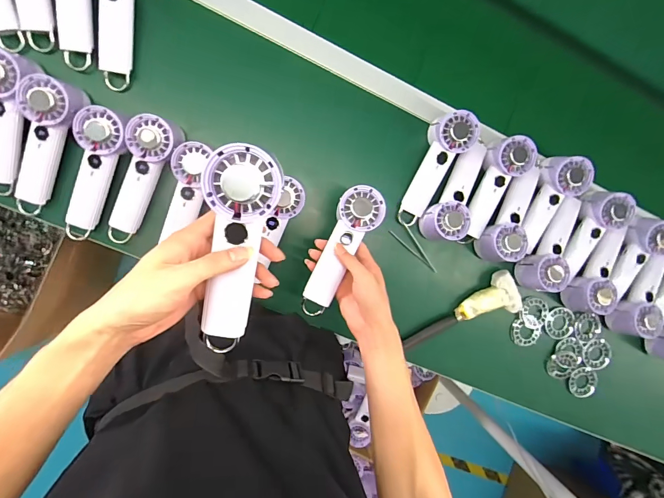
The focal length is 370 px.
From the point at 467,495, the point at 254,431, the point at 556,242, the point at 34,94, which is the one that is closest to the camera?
the point at 254,431

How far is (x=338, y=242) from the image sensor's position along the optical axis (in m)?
0.516

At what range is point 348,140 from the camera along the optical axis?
2.223 feet

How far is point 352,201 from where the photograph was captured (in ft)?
1.659

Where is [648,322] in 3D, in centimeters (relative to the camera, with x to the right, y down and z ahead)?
(60.6, 14.0, 70.0)

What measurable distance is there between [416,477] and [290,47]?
26.35 inches

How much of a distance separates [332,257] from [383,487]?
28.4cm

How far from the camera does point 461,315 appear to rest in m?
0.660

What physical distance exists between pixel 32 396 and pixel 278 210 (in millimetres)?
359

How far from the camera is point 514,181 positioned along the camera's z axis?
635 mm

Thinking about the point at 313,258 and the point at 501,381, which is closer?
the point at 313,258

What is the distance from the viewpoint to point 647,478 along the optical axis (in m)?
1.325

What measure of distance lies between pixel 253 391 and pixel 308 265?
0.212 metres

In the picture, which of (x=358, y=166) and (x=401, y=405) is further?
(x=358, y=166)

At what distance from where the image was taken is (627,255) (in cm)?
68.9

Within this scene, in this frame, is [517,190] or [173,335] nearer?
[173,335]

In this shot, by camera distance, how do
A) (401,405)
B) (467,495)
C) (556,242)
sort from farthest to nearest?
(467,495) → (556,242) → (401,405)

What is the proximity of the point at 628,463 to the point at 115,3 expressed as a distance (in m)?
2.103

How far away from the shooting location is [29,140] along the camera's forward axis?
520 millimetres

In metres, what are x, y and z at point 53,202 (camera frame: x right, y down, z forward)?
(-0.423, -0.071, 0.554)

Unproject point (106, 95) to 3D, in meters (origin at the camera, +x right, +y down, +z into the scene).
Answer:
(-0.351, -0.239, 0.569)

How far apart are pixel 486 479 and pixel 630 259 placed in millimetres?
1478

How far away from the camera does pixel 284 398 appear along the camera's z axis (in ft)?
1.211
